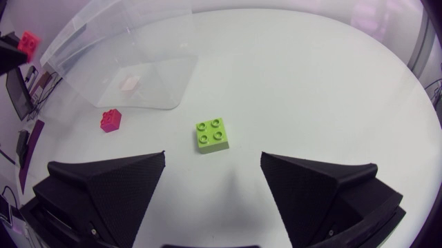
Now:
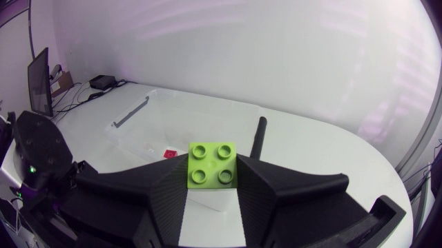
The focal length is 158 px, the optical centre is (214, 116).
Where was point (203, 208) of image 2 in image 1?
[149, 112]
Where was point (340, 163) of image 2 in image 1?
[336, 43]
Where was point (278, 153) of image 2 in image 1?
[248, 36]
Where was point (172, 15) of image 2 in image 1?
out of view
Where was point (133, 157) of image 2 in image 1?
[90, 94]
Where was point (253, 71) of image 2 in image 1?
out of view
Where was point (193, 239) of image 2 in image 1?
hidden
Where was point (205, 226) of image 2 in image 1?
[150, 136]
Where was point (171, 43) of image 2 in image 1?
out of view
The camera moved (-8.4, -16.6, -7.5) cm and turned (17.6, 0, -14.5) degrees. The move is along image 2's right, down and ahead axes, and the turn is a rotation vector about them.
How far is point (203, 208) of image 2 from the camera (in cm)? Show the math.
Match in image 1: (149, 112)
Lens distortion: too large to triangulate
Estimated depth ≈ 30.6 cm
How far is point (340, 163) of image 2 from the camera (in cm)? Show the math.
Match in image 1: (336, 43)
Lens distortion: too large to triangulate
Estimated depth ≈ 37.1 cm
